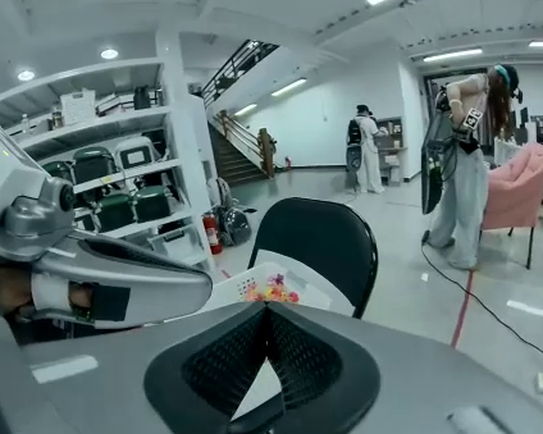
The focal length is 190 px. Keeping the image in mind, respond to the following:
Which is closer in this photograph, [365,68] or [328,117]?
[365,68]

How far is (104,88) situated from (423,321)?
283.0 cm

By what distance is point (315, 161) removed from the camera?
4901mm

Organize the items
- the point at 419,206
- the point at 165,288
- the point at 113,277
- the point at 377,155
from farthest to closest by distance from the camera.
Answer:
the point at 377,155
the point at 419,206
the point at 165,288
the point at 113,277

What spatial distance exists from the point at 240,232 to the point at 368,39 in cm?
402.3

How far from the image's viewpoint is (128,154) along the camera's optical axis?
1223 millimetres

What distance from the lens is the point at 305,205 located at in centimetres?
54.3

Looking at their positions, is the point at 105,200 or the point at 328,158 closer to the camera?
the point at 105,200

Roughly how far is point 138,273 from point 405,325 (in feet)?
4.04

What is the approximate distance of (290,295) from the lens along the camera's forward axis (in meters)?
0.49

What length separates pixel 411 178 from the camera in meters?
3.42

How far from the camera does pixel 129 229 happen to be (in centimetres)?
126.7

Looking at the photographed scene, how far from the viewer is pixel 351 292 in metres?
0.38

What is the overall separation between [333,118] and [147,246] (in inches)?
174.13

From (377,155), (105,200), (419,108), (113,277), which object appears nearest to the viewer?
(113,277)

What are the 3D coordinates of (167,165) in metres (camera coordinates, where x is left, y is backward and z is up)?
(0.792, -1.330, 0.384)

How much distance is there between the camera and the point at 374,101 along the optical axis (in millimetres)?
3239

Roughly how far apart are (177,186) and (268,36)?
2451mm

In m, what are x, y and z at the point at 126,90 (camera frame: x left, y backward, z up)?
(1.368, -1.346, 1.181)

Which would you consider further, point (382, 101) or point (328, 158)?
point (328, 158)

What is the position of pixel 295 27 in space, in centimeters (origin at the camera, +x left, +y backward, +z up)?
(-38.3, -222.8, 291.8)

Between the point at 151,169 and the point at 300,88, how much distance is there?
15.275ft

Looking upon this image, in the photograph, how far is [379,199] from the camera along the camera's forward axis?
278.1 centimetres
